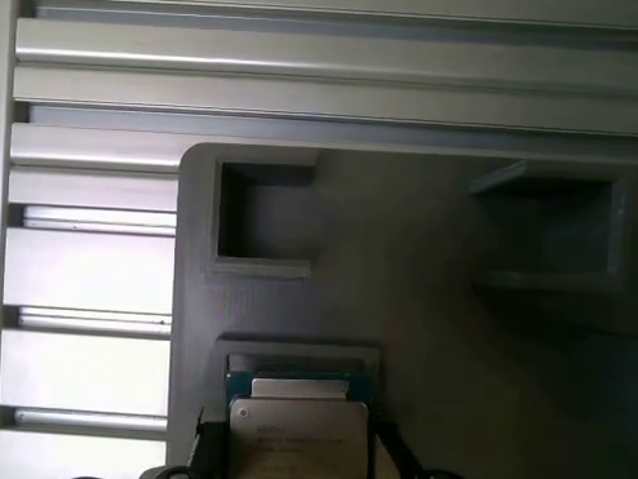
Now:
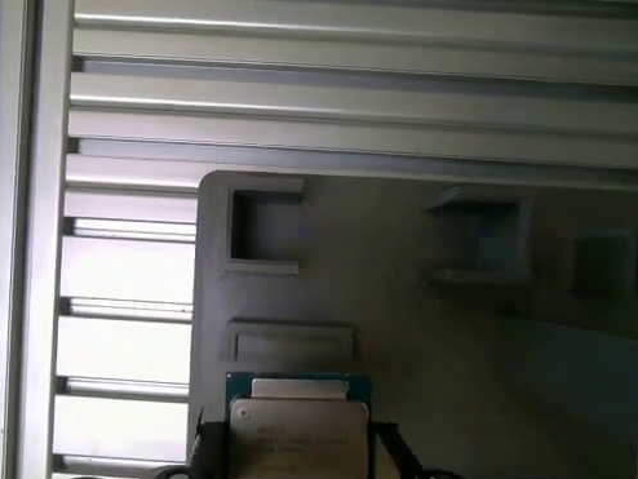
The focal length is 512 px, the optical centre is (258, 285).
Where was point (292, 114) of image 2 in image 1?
[300, 72]
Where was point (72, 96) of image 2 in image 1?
[19, 49]
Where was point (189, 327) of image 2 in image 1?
[167, 343]
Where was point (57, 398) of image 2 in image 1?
[0, 432]
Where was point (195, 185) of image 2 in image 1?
[176, 162]
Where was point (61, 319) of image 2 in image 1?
[5, 333]
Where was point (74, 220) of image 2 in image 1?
[23, 207]
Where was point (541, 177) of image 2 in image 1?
[619, 153]
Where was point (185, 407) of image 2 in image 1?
[159, 443]
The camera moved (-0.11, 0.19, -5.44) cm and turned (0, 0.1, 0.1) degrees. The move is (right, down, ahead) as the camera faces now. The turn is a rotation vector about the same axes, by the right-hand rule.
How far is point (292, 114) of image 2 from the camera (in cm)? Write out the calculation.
Match in image 1: (300, 72)
Lens distortion: small
Without the rotation = (300, 72) rotated by (0, -0.1, -0.1) degrees = (299, 72)
Parallax in y = 72 − 114 = -42 px
Pixels from centre = 72 − 285 = -213 px
Depth = (focal length × move down − pixels from centre × move ahead) / parallax = (512 × 0.19 − (-213) × (-5.44)) / (-42) = (97.28 − 1158.72) / (-42) = -1061.44 / (-42) = 25.3 cm
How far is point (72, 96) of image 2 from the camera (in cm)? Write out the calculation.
Match in image 1: (19, 49)
Lens distortion: small
Without the rotation = (19, 49) rotated by (0, -0.1, -0.1) degrees = (17, 49)
Parallax in x = 17 − 72 = -55 px
Pixels from centre = 17 − 258 = -241 px
Depth = (focal length × move right − pixels from centre × move ahead) / parallax = (512 × (-0.11) − (-241) × (-5.44)) / (-55) = (-56.32 − 1311.04) / (-55) = -1367.36 / (-55) = 24.9 cm
